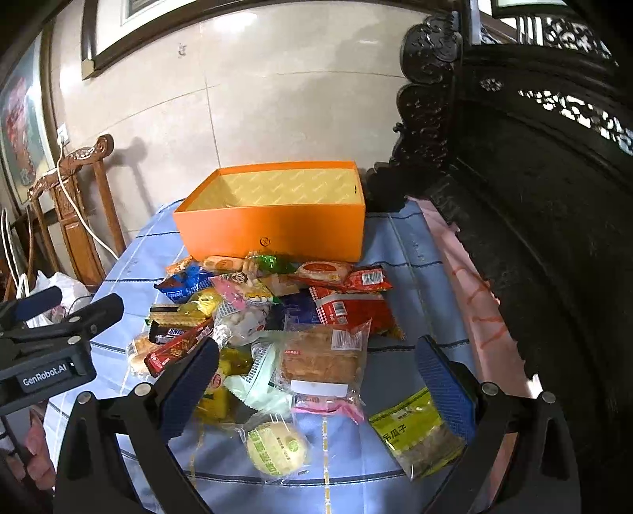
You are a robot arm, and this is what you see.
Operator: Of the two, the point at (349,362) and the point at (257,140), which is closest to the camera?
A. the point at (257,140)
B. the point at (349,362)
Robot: B
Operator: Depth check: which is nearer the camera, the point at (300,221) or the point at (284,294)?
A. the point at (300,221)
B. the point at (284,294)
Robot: B
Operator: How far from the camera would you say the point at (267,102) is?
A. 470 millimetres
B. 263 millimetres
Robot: A
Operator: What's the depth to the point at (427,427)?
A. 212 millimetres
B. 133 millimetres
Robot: A
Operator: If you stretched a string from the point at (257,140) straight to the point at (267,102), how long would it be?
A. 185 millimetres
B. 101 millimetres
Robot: B
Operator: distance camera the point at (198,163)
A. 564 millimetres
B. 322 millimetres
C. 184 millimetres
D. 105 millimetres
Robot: A
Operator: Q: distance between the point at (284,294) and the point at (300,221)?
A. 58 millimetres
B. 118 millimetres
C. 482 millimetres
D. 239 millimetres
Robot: B
